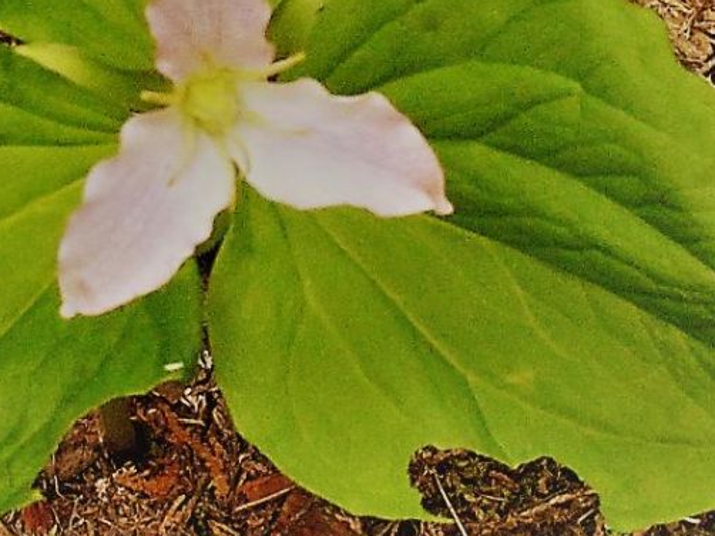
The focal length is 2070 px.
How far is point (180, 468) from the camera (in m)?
0.557
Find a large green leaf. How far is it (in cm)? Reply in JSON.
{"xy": [530, 260], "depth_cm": 49.2}
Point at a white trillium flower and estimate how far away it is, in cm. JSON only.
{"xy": [227, 123], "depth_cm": 48.0}
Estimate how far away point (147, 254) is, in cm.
46.1
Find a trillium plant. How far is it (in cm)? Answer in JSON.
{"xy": [241, 124], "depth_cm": 48.0}
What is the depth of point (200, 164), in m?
0.476
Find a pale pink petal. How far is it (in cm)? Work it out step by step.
Pixel: (335, 150)
Endpoints: (238, 123), (443, 184)
Size in the image = √((443 - 238)² + (184 - 123)²) = 214 px
Actual size ≈ 4.9 cm
Distance = focal length · actual size / size in the image = 2070 · 4.9 / 214 = 47.4 cm
